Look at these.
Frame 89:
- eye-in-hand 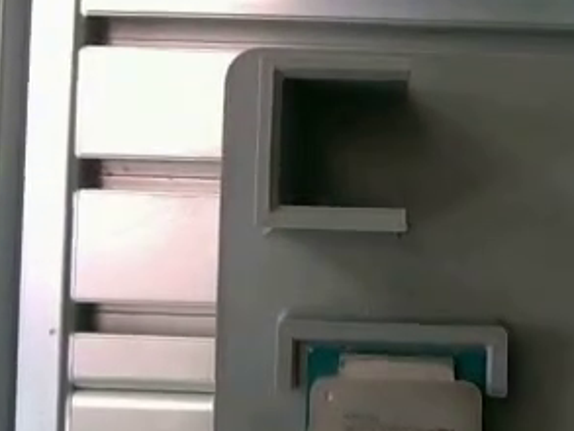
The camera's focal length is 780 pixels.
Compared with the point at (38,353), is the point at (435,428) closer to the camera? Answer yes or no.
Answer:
Yes.
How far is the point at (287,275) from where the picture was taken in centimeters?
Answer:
20.9
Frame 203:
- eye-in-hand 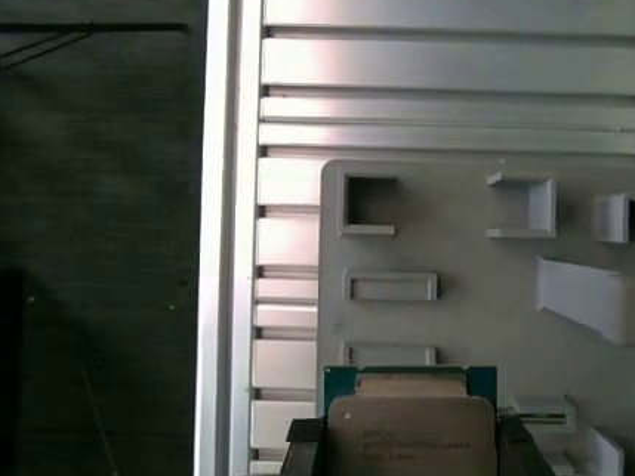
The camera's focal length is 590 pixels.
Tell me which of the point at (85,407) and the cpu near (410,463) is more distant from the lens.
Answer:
point at (85,407)
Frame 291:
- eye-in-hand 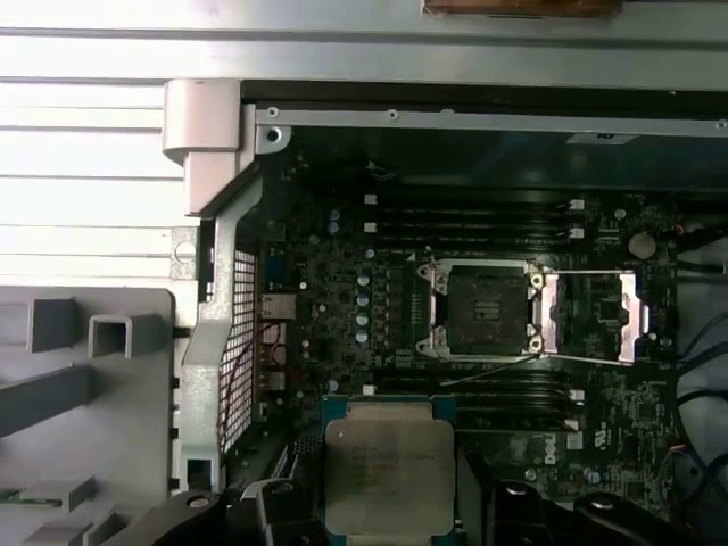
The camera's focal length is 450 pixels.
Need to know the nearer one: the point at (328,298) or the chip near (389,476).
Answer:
chip near (389,476)
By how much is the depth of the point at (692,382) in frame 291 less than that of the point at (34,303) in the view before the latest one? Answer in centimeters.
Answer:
95.0
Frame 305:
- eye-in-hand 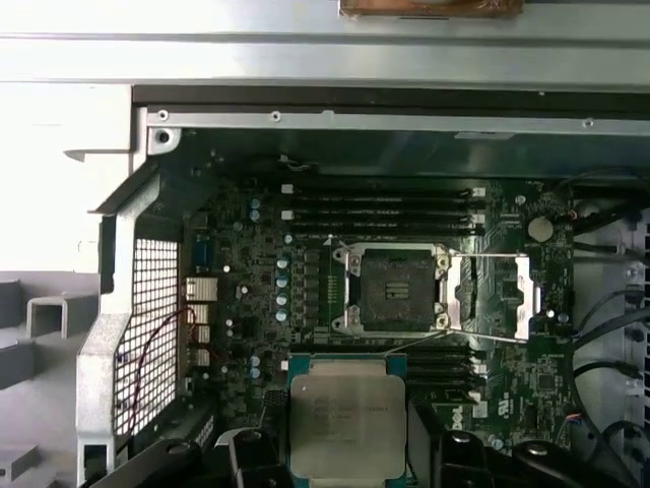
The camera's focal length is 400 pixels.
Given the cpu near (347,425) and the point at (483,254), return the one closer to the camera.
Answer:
cpu near (347,425)
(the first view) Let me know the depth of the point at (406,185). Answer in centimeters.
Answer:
20.6
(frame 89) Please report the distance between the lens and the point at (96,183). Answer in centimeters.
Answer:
22.5
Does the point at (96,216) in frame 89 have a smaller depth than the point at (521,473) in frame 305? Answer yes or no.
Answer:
No.
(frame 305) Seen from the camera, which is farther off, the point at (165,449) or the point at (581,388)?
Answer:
point at (581,388)
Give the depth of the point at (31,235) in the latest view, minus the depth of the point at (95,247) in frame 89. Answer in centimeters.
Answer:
12.6
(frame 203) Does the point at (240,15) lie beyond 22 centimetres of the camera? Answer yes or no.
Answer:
Yes.
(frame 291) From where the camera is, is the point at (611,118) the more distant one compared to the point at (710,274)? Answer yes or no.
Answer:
No.
